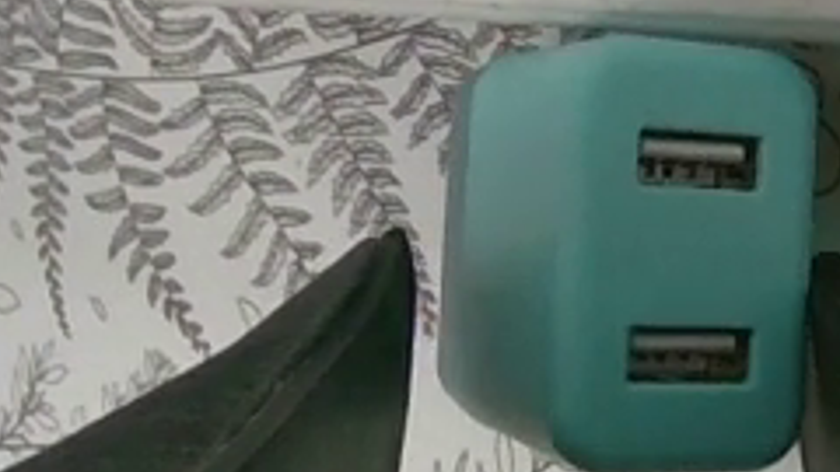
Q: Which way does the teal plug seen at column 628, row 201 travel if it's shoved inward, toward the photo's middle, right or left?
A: Left.
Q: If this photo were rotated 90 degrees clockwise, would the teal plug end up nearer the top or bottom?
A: Bottom.
